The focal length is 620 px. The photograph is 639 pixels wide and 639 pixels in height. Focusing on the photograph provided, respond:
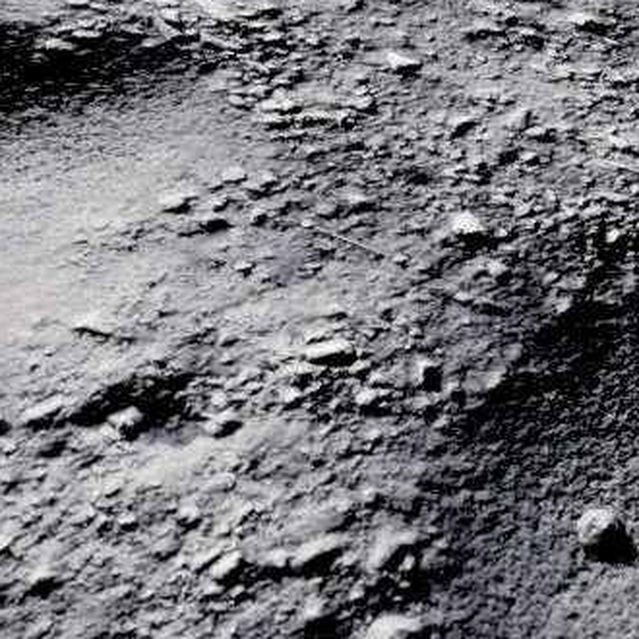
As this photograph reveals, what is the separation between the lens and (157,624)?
2.06 ft

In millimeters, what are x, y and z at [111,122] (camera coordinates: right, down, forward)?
(-352, -327, 1155)

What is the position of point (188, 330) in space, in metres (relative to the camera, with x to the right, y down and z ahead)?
(-0.18, 0.02, 0.88)

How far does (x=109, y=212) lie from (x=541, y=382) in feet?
2.32

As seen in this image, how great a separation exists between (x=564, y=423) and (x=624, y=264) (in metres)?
0.39

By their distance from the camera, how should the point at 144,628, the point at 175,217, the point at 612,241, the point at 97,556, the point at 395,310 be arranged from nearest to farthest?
the point at 144,628
the point at 97,556
the point at 395,310
the point at 175,217
the point at 612,241

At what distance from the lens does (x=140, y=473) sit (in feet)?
2.42

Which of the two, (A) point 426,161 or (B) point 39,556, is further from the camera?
(A) point 426,161

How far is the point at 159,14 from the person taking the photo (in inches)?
55.4

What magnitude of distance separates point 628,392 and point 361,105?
0.76m

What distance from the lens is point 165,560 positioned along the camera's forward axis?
671 millimetres

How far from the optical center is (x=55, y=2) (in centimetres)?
138

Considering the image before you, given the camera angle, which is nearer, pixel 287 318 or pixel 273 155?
pixel 287 318

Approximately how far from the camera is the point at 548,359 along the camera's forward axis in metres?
0.93

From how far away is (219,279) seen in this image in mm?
952

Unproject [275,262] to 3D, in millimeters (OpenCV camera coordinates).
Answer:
(-64, -82, 990)

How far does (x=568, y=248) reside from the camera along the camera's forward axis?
3.61ft

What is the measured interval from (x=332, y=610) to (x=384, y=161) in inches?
32.3

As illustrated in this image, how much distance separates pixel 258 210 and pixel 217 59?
439 mm

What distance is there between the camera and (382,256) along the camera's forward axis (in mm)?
1027

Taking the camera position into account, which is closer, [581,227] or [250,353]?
[250,353]

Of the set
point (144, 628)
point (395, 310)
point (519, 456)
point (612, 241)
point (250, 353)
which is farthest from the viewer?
point (612, 241)

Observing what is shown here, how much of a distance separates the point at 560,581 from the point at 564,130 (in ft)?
3.25
